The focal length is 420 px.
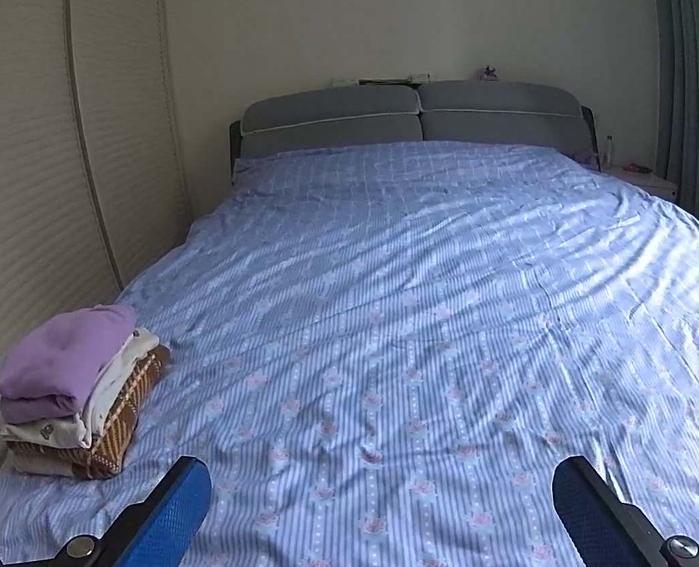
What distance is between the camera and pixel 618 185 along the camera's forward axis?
1445 millimetres

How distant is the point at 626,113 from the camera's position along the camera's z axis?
2020 mm

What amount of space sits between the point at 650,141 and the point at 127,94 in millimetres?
3021

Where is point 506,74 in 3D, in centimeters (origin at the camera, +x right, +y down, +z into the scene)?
(85.6, -123.1, 204.2)

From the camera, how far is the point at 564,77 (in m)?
2.00

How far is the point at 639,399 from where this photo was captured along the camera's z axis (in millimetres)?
428

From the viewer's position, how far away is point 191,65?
2103 millimetres

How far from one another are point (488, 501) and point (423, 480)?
2.77 inches

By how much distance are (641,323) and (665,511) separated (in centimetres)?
36.8

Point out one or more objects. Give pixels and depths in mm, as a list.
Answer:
- bed [455, 322]: 614 mm
- grey headboard [414, 116]: 1953 mm

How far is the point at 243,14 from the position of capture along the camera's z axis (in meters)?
1.98

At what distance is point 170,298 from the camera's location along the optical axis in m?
0.83

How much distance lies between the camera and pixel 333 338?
61.1 centimetres

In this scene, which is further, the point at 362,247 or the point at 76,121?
the point at 76,121

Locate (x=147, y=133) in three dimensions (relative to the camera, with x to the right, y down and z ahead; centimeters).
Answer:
(-106.7, -82.3, 192.2)

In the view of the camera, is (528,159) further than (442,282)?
Yes

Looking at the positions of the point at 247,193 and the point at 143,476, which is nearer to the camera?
the point at 143,476

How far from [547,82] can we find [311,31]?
1.36 meters
